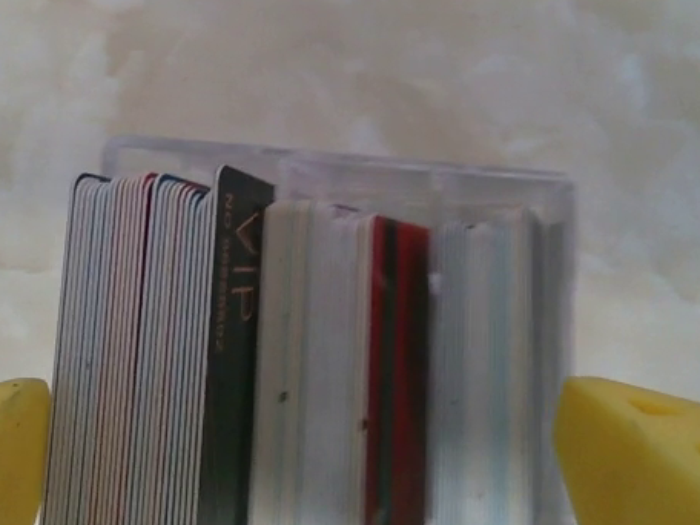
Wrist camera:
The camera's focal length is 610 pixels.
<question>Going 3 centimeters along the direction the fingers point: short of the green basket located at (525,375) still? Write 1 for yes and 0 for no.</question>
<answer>No green basket visible.</answer>
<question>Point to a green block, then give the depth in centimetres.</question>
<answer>Not in the image.</answer>
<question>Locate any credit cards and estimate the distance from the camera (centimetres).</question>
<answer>(272,358), 10.7 centimeters</answer>
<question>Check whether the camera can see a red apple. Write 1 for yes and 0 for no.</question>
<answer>0</answer>
